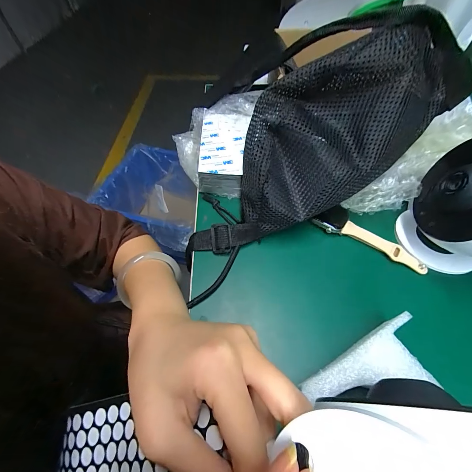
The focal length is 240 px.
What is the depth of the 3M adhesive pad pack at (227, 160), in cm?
31.8
